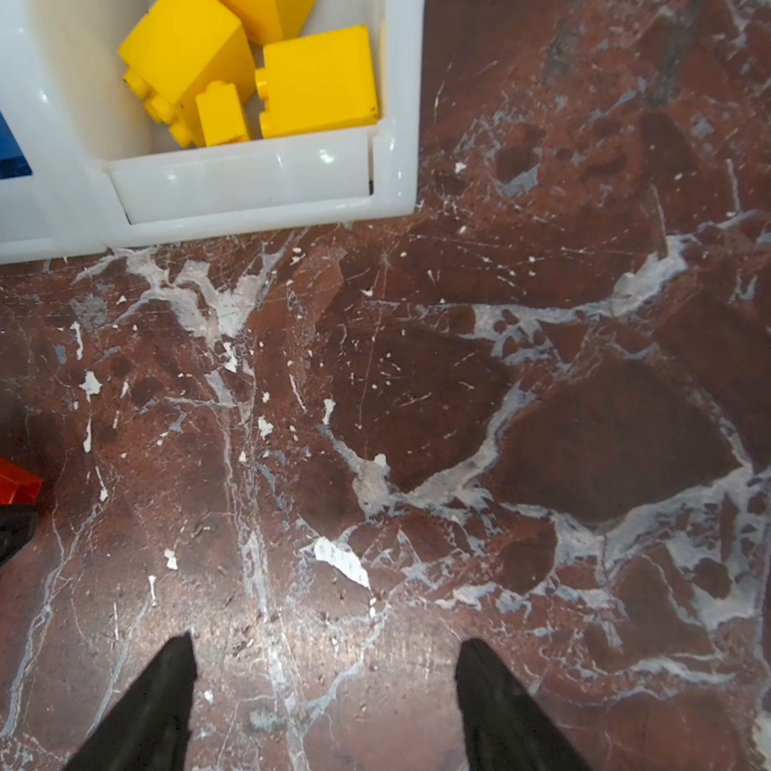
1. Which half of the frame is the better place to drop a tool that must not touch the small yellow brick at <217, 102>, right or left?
right
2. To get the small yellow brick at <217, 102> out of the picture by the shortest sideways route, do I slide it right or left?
left
